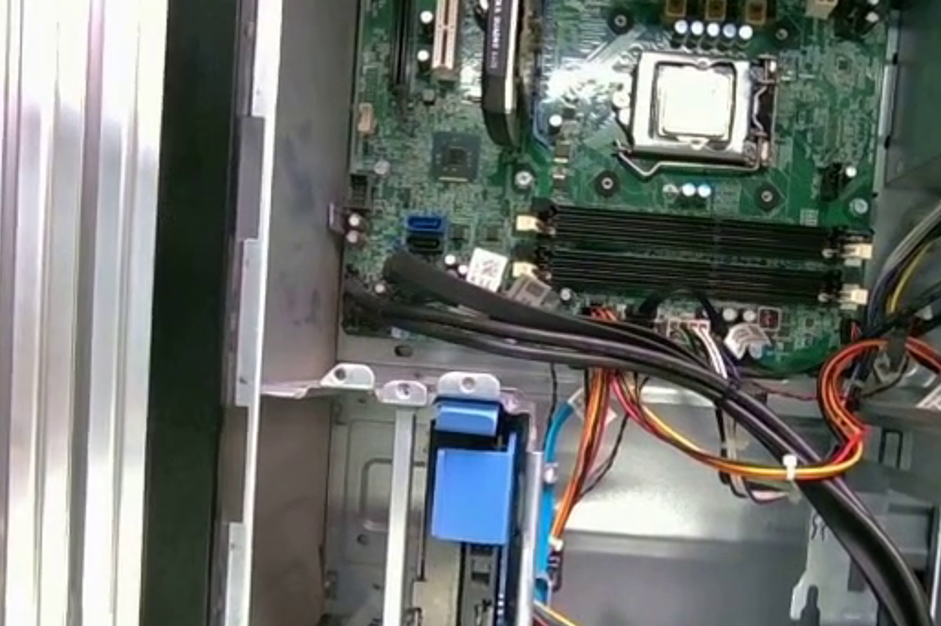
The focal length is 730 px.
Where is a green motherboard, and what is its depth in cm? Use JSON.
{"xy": [757, 22], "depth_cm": 33.4}
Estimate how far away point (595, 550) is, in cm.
36.6
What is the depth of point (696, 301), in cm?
33.2
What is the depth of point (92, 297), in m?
0.361
